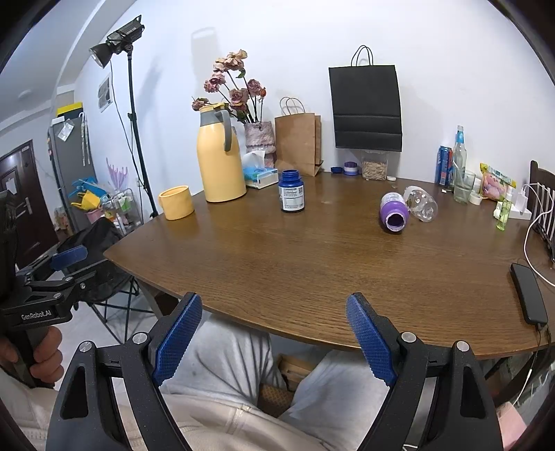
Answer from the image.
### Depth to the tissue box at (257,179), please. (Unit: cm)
71.6 centimetres

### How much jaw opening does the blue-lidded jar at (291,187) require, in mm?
60 millimetres

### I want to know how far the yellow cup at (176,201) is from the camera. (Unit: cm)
55.3 centimetres

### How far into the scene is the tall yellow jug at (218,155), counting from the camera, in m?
0.583 metres

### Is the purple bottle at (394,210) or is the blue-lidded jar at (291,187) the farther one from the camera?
The blue-lidded jar

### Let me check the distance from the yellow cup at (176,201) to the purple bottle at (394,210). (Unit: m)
0.545 metres

